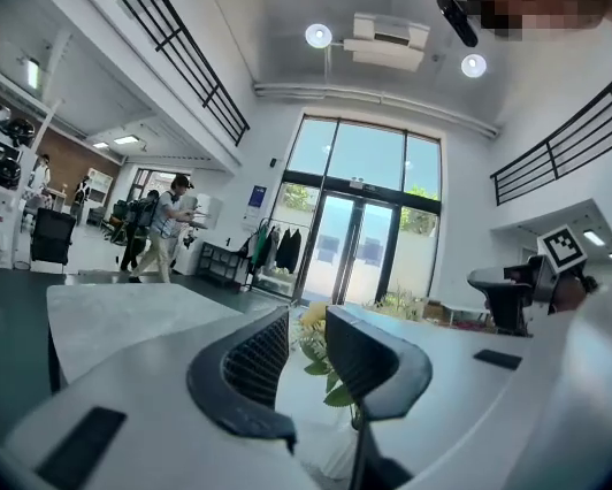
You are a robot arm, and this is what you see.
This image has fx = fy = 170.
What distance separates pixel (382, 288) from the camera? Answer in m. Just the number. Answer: 3.375
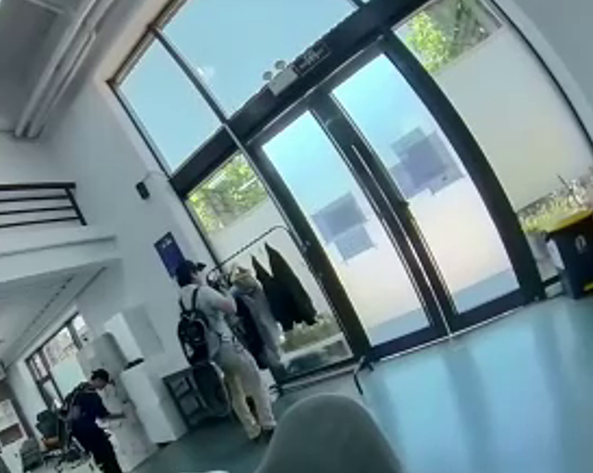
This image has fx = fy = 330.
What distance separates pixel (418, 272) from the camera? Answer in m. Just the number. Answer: 3.220
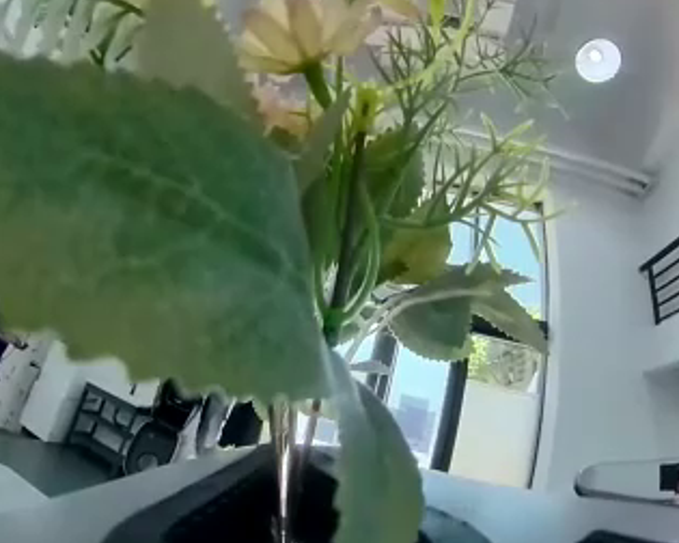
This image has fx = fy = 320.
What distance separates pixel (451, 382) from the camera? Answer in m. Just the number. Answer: 3.399
